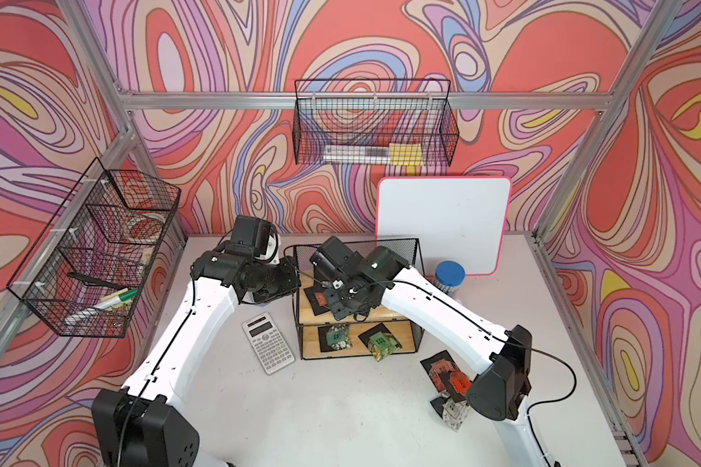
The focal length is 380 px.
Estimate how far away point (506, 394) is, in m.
0.50
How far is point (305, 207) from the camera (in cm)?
118.7
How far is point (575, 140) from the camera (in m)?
1.01
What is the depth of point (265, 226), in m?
0.64
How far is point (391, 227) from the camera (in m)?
0.99
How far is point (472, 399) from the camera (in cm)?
55.2
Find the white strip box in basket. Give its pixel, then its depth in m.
(334, 156), 0.836 m
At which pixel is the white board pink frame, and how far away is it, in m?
(465, 221), 0.998 m
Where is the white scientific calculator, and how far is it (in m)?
(266, 340), 0.971 m
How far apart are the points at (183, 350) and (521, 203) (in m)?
1.09
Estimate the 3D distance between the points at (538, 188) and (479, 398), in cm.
83.7
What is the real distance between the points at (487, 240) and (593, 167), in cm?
34.2
